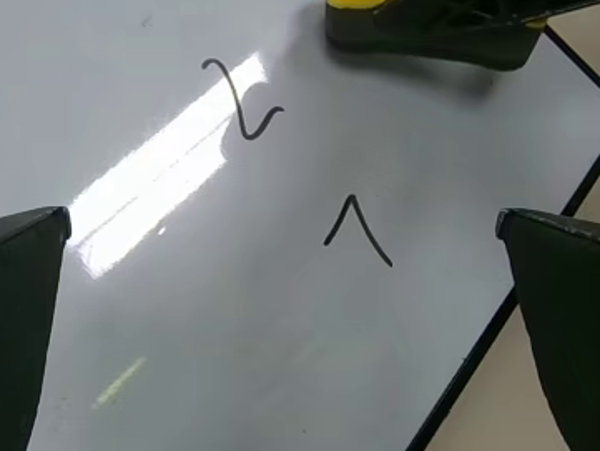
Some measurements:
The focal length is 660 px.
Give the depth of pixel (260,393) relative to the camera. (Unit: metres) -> 0.190
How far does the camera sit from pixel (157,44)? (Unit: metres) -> 0.218
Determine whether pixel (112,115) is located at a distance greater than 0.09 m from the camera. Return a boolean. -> True
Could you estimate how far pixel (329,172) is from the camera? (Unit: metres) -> 0.222
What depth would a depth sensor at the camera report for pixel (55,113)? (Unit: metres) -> 0.195
